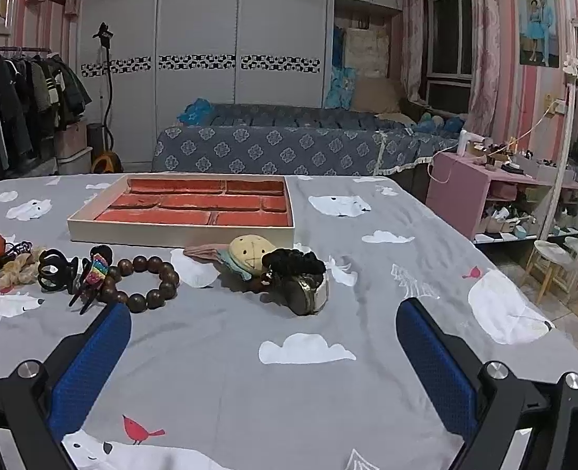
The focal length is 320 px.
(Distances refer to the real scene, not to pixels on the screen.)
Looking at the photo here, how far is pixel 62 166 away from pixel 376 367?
3.153 metres

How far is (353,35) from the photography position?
132.05 inches

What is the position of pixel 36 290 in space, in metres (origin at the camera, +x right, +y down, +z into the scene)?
(-0.294, 0.072, 0.291)

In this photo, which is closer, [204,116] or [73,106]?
[73,106]

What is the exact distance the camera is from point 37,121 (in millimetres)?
1723

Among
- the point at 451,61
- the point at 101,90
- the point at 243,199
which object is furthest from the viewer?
the point at 101,90

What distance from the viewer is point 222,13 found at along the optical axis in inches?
115.76

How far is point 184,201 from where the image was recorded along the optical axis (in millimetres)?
574

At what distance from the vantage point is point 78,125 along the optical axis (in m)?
2.576

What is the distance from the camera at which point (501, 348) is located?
0.255 meters

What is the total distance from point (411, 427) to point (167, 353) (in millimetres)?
205

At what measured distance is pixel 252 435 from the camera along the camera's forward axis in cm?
18.9

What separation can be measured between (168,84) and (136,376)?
3.712 meters

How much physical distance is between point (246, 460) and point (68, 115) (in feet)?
9.504

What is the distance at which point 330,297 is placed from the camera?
1.111 feet

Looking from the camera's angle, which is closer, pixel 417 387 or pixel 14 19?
pixel 417 387

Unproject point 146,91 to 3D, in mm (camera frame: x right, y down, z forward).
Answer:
(-1621, -1645, 3186)

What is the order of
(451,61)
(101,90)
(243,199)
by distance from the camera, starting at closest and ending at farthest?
(243,199) < (451,61) < (101,90)

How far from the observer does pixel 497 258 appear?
1.948 m

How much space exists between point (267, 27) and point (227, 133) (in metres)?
2.319

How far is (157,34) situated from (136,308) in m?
3.745

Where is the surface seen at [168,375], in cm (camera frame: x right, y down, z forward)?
(-9.3, 11.4, 22.7)

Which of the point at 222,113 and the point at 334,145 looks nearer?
the point at 334,145
